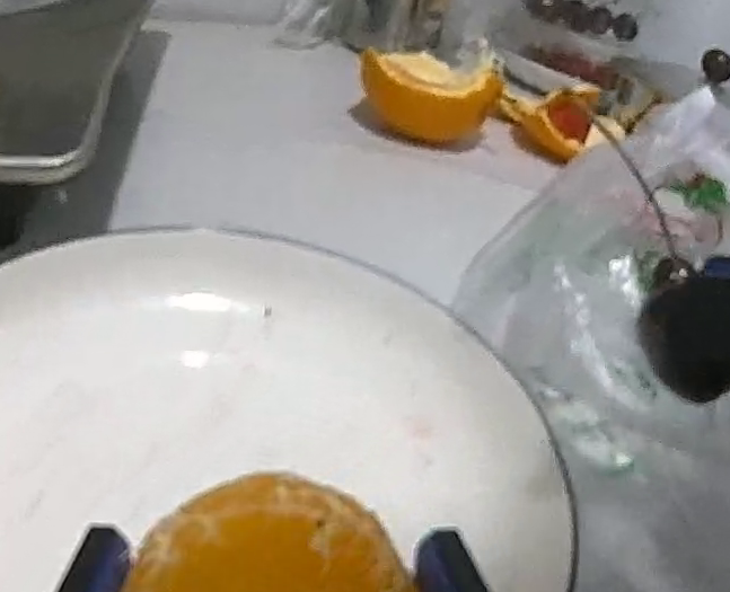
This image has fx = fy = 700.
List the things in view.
There is a white plate with a dark rim, a peeled orange fruit, orange peel, a clear plastic bag, some dark round objects, part of a grey metallic object and two gripper tips.
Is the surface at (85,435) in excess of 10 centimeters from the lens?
Yes
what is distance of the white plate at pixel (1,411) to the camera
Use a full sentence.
The white plate at pixel (1,411) sits 17.4 centimeters from the camera.
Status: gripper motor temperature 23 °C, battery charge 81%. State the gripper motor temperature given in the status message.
The gripper motor temperature is 23 °C.
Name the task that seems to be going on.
Handling a peeled orange at a plate
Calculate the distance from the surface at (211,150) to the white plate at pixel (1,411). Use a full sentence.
The vector from the surface at (211,150) to the white plate at pixel (1,411) has a length of 22.3 centimeters.
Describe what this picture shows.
A gripper is at a peeled orange fruit over a white plate, with pieces of orange peel and a clear plastic bag on the pale surface beyond.
